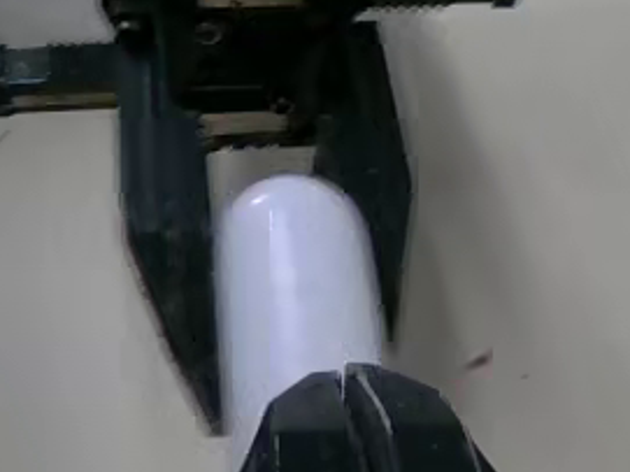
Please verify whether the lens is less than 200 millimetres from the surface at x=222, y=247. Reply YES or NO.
YES
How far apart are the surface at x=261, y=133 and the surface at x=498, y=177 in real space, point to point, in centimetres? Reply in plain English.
Straight-line distance, the surface at x=261, y=133 to the surface at x=498, y=177: 8.0 centimetres.
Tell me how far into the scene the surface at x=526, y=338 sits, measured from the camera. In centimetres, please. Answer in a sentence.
In this image, the depth of the surface at x=526, y=338 is roughly 22.1 centimetres.
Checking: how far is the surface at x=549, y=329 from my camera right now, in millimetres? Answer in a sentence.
The surface at x=549, y=329 is at a depth of 223 millimetres.
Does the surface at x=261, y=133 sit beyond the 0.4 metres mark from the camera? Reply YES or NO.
NO
